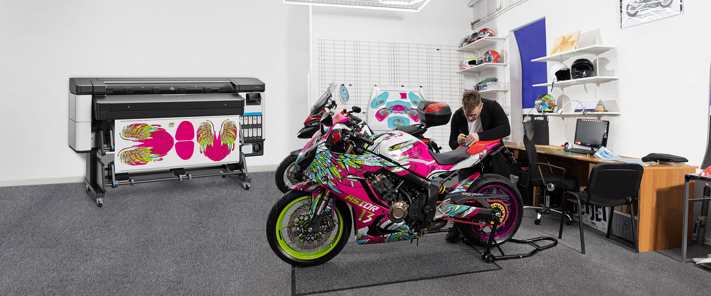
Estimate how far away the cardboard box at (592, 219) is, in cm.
334.2
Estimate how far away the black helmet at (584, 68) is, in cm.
384.6
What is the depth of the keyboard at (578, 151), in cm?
358.2
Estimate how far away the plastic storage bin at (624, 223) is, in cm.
307.0
